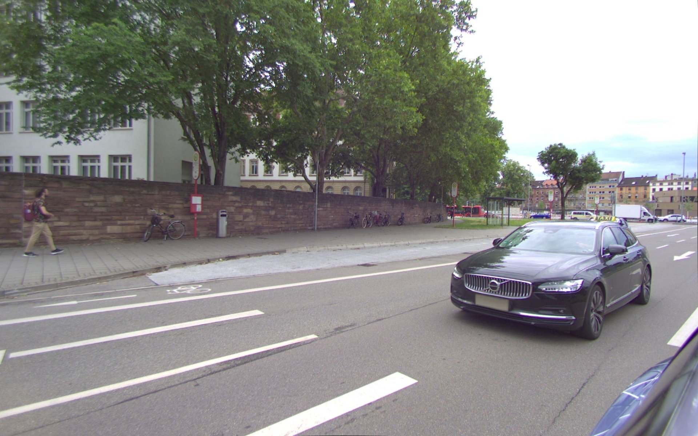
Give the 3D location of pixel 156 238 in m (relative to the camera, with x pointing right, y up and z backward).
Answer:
(-7.45, -0.95, -14.33)

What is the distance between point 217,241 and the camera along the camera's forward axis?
47.6ft

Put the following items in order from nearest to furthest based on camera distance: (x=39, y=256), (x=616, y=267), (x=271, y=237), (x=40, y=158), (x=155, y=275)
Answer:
(x=616, y=267)
(x=155, y=275)
(x=39, y=256)
(x=271, y=237)
(x=40, y=158)

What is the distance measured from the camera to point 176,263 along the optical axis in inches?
382

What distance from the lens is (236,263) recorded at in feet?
34.8

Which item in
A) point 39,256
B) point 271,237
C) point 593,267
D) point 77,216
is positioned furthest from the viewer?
point 271,237

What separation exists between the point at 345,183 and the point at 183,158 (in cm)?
3950

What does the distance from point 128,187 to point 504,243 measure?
13.1 metres

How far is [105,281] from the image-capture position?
785cm

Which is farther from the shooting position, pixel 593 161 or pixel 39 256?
pixel 593 161

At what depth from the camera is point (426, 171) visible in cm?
3672

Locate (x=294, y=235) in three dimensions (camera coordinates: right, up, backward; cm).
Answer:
(-241, -102, -1753)

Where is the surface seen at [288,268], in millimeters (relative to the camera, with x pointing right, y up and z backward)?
(-1586, -1491, -10254)

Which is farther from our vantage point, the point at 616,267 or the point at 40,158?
the point at 40,158

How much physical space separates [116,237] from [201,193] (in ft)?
12.0

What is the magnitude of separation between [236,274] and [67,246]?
6.84 meters

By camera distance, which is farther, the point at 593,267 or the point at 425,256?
the point at 425,256

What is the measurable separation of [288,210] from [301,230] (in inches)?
57.3

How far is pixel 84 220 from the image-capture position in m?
12.4

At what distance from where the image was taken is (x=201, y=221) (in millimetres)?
15727

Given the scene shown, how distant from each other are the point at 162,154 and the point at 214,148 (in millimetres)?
6087

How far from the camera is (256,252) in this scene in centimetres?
1223

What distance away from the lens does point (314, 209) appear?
70.3 ft
